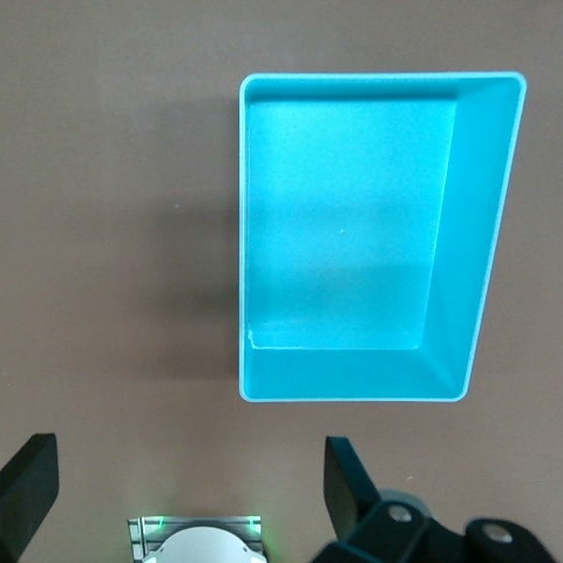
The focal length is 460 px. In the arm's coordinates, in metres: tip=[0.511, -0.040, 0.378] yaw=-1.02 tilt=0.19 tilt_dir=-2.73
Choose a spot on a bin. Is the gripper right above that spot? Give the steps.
Bin: pixel (487, 235)
Going straight down, the gripper lands at: (220, 237)
Error right in the picture ≈ 0.254 m
Error up in the picture ≈ 0.020 m
Picture right, in the arm's axes = (cos(yaw), sin(yaw)) = (cos(-1.02), sin(-1.02)) = (0.523, -0.852)
Picture up, in the arm's axes = (-sin(yaw), cos(yaw)) = (0.852, 0.523)
Move = error right * picture right + error up * picture up = 0.254 * (0.523, -0.852) + 0.020 * (0.852, 0.523) = (0.150, -0.206) m
Target = tip + move = (0.511, -0.040) + (0.150, -0.206) = (0.661, -0.246) m
Length of the move = sqrt(0.150^2 + (-0.206)^2) = 0.255 m
Lined up (within 0.02 m)? 0.255 >= 0.02, so no
